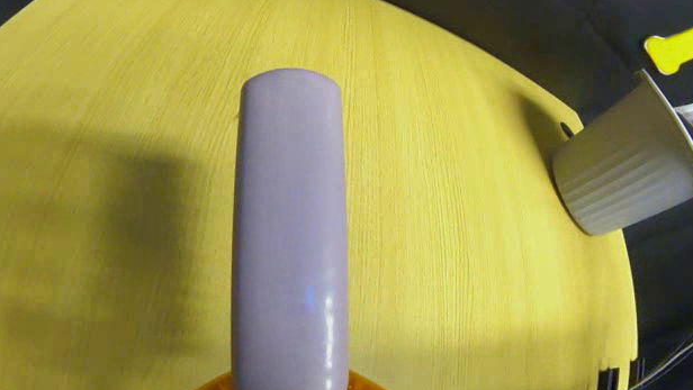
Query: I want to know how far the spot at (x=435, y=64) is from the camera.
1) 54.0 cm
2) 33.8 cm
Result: 1
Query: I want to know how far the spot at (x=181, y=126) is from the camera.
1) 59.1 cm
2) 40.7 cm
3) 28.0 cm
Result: 3
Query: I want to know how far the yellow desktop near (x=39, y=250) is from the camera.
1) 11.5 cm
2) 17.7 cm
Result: 2
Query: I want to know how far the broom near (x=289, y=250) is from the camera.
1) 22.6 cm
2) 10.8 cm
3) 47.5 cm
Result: 2
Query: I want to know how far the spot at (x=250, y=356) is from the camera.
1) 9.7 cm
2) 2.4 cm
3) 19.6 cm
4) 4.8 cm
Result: 1
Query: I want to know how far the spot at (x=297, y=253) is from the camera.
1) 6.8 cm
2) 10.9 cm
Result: 2
